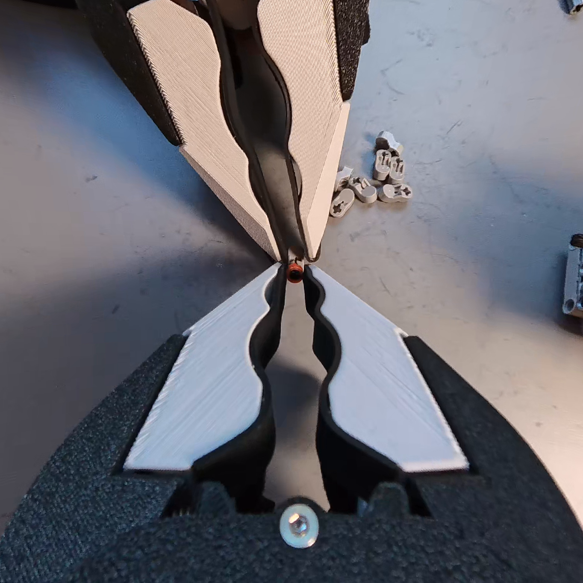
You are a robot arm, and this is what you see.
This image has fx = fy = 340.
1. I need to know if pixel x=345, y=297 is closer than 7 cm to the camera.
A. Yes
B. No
B
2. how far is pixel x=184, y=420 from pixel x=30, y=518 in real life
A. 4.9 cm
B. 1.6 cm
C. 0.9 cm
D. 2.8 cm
D
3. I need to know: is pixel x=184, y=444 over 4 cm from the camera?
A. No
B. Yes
B
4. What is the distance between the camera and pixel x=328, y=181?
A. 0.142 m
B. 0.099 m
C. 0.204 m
A
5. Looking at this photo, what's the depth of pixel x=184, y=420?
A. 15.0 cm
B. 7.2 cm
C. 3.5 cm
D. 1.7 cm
B
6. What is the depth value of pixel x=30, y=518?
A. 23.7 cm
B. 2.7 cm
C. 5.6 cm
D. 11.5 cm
C
